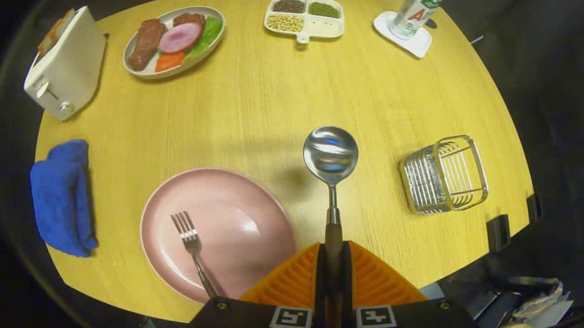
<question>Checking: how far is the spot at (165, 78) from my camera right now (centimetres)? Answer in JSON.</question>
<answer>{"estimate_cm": 32.6}</answer>
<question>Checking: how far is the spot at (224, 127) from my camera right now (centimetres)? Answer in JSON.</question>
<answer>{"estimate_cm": 31.6}</answer>
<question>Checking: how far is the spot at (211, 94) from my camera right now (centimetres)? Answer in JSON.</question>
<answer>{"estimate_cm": 32.8}</answer>
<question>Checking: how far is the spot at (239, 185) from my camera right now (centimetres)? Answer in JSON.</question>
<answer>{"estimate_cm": 27.8}</answer>
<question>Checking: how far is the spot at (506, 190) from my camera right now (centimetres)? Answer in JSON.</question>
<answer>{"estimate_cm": 33.9}</answer>
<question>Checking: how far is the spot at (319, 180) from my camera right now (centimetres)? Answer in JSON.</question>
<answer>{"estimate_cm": 30.9}</answer>
